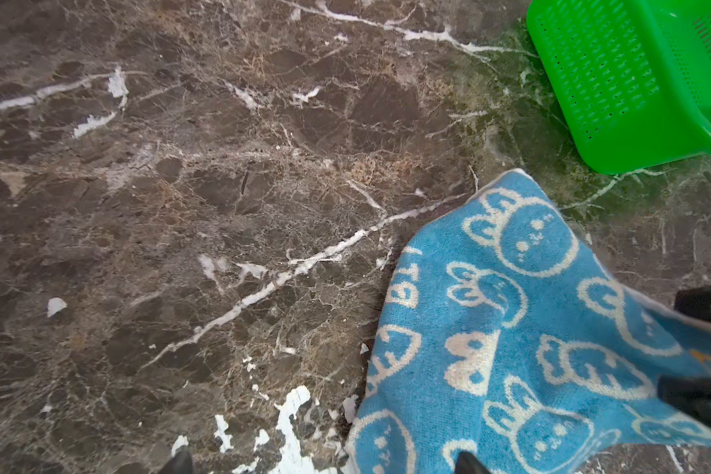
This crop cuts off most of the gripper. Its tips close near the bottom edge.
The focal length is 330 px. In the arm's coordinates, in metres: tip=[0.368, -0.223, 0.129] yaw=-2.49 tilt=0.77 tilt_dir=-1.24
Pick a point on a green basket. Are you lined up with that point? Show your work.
Green basket: at (674, 70)
Spot straight below the gripper: (261, 419)
Offset right in the picture ≈ 0.283 m
Offset up in the picture ≈ 0.229 m
Picture right, in the arm's axes = (cos(yaw), sin(yaw)) = (cos(-2.49), sin(-2.49)) = (-0.795, -0.606)
Picture up, in the arm's axes = (-sin(yaw), cos(yaw)) = (0.606, -0.795)
Move = offset right × picture right + offset up × picture up = 0.283 × (-0.795, -0.606) + 0.229 × (0.606, -0.795) = (-0.086, -0.354) m
Goal = tip + move = (0.368, -0.223) + (-0.086, -0.354) = (0.282, -0.577) m
Length of the move = √((-0.086)² + (-0.354)²) = 0.364 m
Lined up (within 0.02 m)? 0.364 ≥ 0.02, so no
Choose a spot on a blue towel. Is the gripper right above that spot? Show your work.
Blue towel: at (521, 357)
Spot straight below the gripper: (261, 419)
Offset right in the picture ≈ 0.161 m
Offset up in the picture ≈ 0.034 m
Picture right, in the arm's axes = (cos(yaw), sin(yaw)) = (cos(-2.49), sin(-2.49)) = (-0.795, -0.606)
Picture up, in the arm's axes = (-sin(yaw), cos(yaw)) = (0.606, -0.795)
Move = offset right × picture right + offset up × picture up = 0.161 × (-0.795, -0.606) + 0.034 × (0.606, -0.795) = (-0.107, -0.125) m
Goal = tip + move = (0.368, -0.223) + (-0.107, -0.125) = (0.261, -0.348) m
Length of the move = √((-0.107)² + (-0.125)²) = 0.165 m
Lined up (within 0.02 m)? 0.165 ≥ 0.02, so no
